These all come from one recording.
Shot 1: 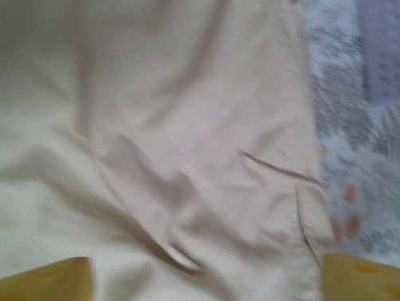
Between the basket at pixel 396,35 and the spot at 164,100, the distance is 0.262 m.
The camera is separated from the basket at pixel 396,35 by 0.324 m.
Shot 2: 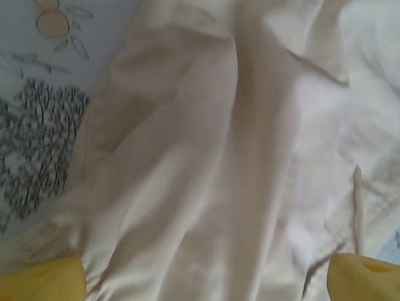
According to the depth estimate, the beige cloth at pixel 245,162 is 0.156 m from the camera.
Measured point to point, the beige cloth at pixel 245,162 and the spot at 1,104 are 0.110 m apart.
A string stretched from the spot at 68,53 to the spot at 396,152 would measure 0.274 m.
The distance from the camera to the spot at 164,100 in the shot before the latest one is 0.240 m.
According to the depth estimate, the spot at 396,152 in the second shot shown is 0.273 m from the camera.
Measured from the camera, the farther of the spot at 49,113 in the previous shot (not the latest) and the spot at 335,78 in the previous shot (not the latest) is the spot at 335,78 in the previous shot (not the latest).
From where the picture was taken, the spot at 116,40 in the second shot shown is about 0.144 m away.
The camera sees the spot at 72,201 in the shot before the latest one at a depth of 0.206 m.
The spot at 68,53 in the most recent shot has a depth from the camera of 0.133 m.
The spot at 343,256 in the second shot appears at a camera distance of 0.085 m.
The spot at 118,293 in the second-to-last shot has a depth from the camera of 0.208 m.
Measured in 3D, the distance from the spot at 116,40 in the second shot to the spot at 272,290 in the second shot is 0.157 m.
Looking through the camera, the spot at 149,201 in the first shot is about 0.232 m away.
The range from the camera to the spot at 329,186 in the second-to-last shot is 0.335 m.
